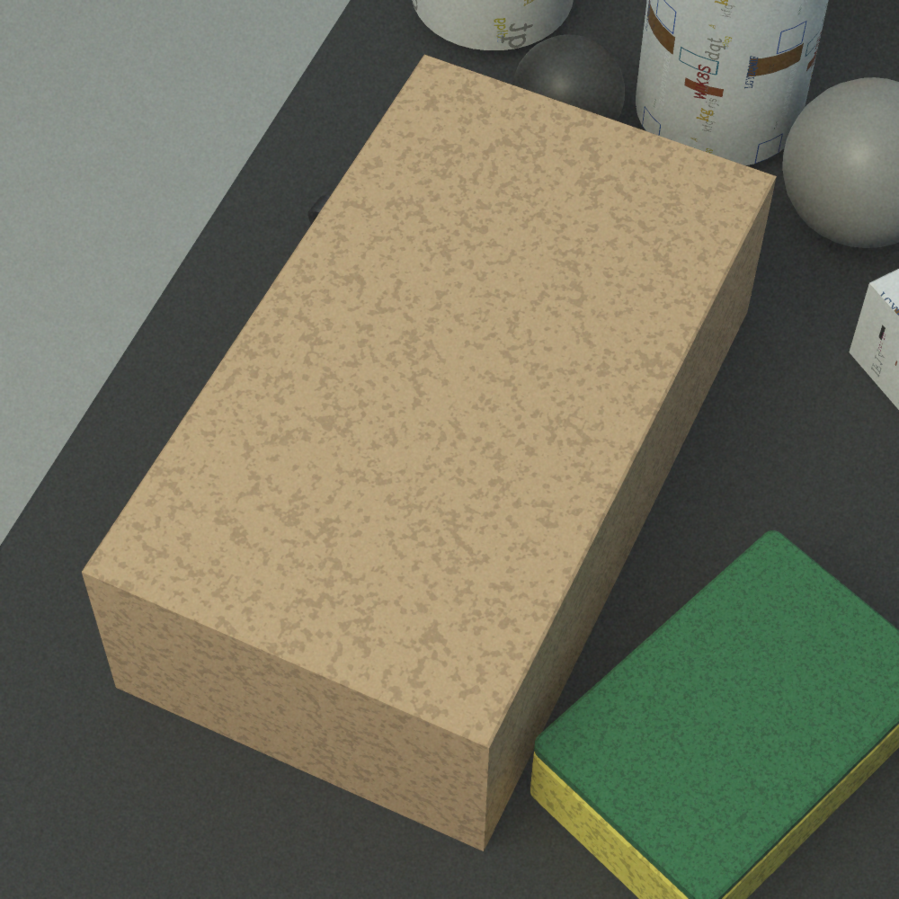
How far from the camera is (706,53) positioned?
25.72 inches

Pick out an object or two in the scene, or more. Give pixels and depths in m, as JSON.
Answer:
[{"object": "box", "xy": [434, 446], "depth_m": 0.553}]

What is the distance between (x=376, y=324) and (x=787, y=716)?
0.530ft

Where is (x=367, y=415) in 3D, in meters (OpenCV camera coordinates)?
(-0.023, -0.009, 0.559)

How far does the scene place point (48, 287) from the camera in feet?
5.800

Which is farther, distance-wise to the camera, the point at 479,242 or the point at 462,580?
the point at 479,242

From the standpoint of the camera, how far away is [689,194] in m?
0.605

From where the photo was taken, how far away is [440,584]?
52.9 cm

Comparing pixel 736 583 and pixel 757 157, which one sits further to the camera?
pixel 757 157

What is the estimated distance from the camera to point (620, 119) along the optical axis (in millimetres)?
716

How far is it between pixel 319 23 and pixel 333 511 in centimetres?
147.8

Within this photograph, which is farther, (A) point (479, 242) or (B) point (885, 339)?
(B) point (885, 339)

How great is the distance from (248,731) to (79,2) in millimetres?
1523

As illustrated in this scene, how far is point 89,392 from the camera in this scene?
5.593 feet

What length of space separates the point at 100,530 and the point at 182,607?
0.339ft

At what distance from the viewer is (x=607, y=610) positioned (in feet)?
1.984

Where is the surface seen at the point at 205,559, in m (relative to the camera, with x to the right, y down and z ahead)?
(-0.066, 0.030, 0.533)

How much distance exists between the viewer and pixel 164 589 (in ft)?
1.731
